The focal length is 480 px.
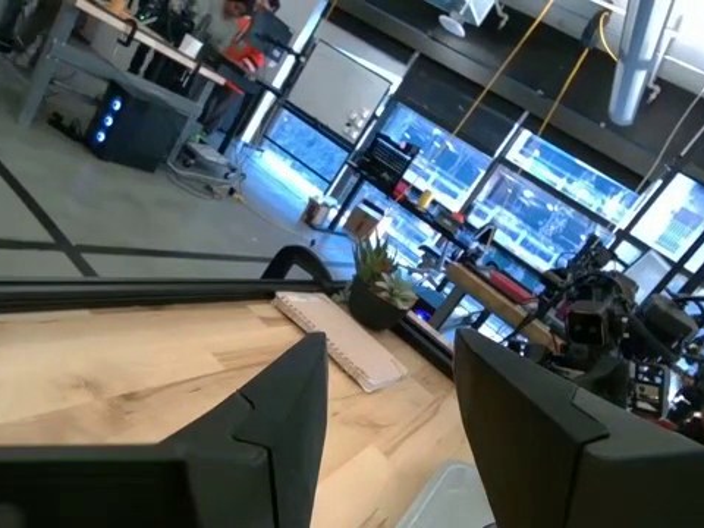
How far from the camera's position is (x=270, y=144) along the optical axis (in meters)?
5.17

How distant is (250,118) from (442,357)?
4386mm

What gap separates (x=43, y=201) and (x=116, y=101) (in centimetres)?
103.2

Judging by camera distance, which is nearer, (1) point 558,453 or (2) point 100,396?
(1) point 558,453

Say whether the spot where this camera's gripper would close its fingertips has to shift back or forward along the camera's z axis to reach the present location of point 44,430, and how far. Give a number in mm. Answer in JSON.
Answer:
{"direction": "forward", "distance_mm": 166}

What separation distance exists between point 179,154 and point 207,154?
0.25m

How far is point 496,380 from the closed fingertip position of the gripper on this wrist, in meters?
0.03

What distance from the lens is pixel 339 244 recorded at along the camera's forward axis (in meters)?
4.75

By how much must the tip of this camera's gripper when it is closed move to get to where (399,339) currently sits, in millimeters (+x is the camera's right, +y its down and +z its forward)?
(70, 106, 683)

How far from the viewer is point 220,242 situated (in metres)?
3.12

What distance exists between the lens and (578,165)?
431.2 cm

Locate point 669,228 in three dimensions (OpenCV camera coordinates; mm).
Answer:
(2756, -312, 4131)

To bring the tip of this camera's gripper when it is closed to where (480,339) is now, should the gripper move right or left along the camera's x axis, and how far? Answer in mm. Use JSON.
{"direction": "right", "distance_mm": 18}

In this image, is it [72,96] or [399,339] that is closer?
[399,339]

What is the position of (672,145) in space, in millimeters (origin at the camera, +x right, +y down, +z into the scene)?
(2750, -1014, 4089)

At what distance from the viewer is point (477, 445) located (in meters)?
0.09

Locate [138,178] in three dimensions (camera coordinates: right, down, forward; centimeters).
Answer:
(-148.1, -59.4, 326.7)

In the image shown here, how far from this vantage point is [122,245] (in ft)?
7.66

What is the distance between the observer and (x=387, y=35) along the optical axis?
4.79 m

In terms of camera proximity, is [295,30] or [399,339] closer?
[399,339]

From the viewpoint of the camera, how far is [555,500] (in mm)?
64

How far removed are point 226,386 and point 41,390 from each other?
0.15 m

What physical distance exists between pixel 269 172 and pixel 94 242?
3100mm

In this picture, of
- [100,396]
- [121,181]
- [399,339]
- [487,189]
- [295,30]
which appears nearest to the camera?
[100,396]

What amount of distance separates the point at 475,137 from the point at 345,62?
1.55 metres

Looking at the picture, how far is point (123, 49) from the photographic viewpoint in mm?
3031

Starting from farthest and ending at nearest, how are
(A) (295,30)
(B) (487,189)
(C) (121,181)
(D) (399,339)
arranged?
(B) (487,189) > (A) (295,30) > (C) (121,181) > (D) (399,339)
